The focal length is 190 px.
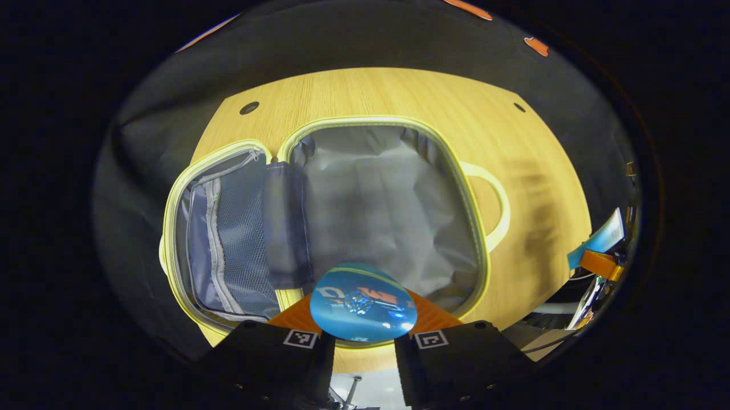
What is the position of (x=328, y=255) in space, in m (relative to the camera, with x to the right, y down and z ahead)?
(-0.047, 0.071, 0.227)

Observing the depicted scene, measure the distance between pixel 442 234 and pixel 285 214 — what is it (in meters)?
0.199

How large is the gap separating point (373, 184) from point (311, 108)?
0.249 metres

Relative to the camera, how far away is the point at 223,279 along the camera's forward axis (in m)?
0.183

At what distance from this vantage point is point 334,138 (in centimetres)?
25.0

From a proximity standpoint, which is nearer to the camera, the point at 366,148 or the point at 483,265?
the point at 483,265

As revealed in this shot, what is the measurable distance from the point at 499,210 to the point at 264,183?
37.4cm

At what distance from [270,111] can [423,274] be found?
1.553 feet

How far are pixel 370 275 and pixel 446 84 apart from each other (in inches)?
23.14

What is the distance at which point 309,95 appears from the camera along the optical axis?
0.343 m

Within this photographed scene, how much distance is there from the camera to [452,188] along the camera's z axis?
219mm

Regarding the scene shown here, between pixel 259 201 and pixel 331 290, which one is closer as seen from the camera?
pixel 331 290

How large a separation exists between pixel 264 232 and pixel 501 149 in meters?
0.481

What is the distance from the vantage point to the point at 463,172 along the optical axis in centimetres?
20.1

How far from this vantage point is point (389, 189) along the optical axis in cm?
26.2

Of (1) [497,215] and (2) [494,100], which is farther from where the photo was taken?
(2) [494,100]

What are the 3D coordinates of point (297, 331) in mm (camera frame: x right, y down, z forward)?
(-33, 69, 66)

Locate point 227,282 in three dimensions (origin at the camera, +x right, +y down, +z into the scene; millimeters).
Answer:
(-192, 119, 182)

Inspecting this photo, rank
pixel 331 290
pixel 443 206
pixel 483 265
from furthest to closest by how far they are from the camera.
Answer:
pixel 443 206
pixel 483 265
pixel 331 290

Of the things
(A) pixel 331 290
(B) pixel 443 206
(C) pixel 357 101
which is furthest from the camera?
(C) pixel 357 101

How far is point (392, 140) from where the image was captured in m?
0.263

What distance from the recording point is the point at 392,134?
0.252 meters

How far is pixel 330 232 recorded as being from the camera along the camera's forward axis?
23.8cm
